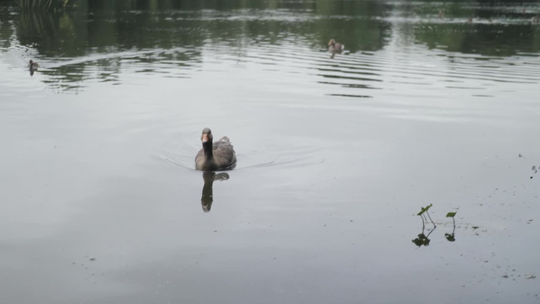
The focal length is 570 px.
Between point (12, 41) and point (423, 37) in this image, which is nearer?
point (12, 41)

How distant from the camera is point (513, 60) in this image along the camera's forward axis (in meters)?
34.8

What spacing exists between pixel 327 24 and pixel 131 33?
71.9ft

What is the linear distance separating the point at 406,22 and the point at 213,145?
5155 centimetres

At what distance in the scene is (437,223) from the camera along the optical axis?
1109 centimetres

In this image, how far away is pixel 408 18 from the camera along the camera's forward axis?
221 feet

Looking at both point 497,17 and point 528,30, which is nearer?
point 528,30

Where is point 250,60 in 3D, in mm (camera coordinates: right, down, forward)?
(-1170, -5475, 34281)

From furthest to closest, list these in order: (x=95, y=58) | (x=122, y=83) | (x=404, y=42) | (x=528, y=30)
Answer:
(x=528, y=30) → (x=404, y=42) → (x=95, y=58) → (x=122, y=83)

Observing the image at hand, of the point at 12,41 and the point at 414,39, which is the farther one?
the point at 414,39

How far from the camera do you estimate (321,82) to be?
88.7ft

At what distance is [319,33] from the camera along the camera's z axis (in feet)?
166

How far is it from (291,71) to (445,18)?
43.2 metres

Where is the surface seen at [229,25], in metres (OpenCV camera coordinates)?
(-3.95, -12.26, 55.75)

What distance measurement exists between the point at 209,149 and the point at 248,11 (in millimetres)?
63669

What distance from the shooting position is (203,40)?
1710 inches

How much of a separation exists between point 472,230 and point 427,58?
26929 mm

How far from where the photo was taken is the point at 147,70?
29828 mm

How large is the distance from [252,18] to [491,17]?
92.8ft

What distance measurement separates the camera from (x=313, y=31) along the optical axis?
52.7m

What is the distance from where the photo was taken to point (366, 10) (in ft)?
258

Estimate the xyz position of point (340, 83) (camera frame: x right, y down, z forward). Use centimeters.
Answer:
(332, -321, 2703)

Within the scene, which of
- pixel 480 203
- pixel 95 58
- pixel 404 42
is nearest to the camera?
pixel 480 203
